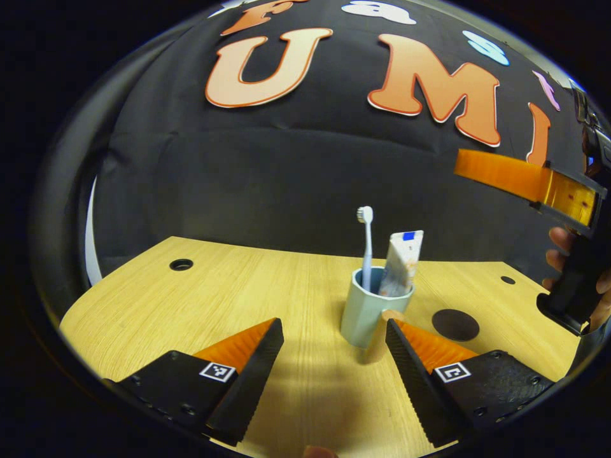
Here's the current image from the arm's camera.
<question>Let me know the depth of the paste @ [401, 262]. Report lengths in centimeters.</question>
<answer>19.1 centimeters.</answer>
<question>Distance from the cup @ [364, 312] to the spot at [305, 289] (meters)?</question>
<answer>0.181 meters.</answer>
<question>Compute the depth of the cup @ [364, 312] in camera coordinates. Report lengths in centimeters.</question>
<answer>20.5 centimeters.</answer>
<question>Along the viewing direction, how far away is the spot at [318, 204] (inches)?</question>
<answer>18.5 inches.</answer>
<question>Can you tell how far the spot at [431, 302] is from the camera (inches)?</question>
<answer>12.6 inches.</answer>
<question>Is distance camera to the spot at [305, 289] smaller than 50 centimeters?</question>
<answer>Yes.</answer>
